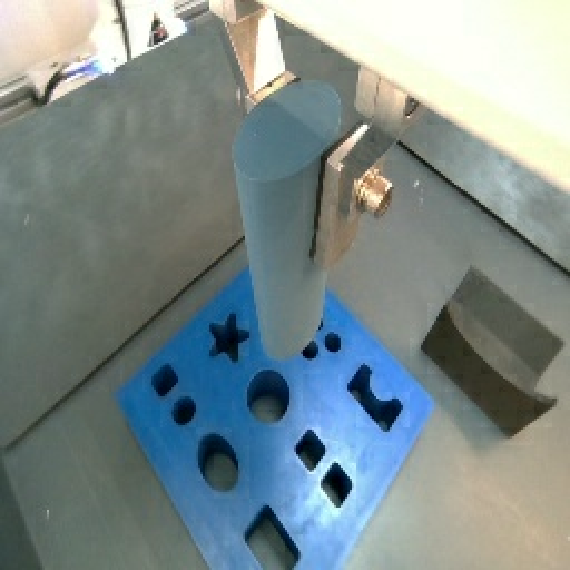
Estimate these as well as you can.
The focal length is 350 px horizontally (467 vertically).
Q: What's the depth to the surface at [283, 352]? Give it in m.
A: 0.186 m or so.
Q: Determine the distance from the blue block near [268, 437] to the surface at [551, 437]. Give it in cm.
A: About 32.5 cm apart.
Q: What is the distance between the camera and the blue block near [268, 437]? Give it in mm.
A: 332 mm from the camera.
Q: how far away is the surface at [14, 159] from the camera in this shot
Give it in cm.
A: The camera is 39.5 cm from the surface at [14, 159].
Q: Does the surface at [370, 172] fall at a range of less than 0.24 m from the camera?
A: Yes
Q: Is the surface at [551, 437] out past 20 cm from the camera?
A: Yes
